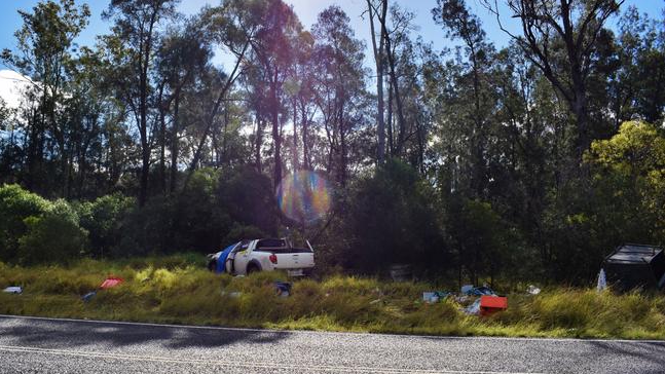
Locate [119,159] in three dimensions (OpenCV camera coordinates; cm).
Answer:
(-2221, -284, 5592)

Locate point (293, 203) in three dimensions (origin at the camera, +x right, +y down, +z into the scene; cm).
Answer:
(-232, 101, 3190)

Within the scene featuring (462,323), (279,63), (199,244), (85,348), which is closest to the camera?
(85,348)

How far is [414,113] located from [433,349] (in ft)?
131

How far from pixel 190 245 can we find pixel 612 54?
28.3 meters

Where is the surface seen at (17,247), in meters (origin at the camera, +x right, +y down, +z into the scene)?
(-13.44, 2.57, 22.89)

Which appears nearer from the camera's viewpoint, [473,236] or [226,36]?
[473,236]

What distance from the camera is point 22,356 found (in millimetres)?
6434

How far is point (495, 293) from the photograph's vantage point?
12.8m

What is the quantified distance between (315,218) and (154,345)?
1982 centimetres

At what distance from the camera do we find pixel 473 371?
5685 millimetres

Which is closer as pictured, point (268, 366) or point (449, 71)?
point (268, 366)

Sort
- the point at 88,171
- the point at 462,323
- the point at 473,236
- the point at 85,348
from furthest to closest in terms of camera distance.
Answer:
the point at 88,171
the point at 473,236
the point at 462,323
the point at 85,348

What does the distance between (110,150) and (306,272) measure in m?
47.3

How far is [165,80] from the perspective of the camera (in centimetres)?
3765

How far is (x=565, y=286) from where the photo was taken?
1475 centimetres

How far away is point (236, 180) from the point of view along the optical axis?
90.9 ft

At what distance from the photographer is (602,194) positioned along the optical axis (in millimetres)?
17055

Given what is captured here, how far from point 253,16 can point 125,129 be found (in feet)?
79.8

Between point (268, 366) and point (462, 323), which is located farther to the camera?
point (462, 323)

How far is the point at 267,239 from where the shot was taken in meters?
17.1

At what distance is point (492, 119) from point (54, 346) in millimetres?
33707

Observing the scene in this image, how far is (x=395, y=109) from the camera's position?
45.1 m
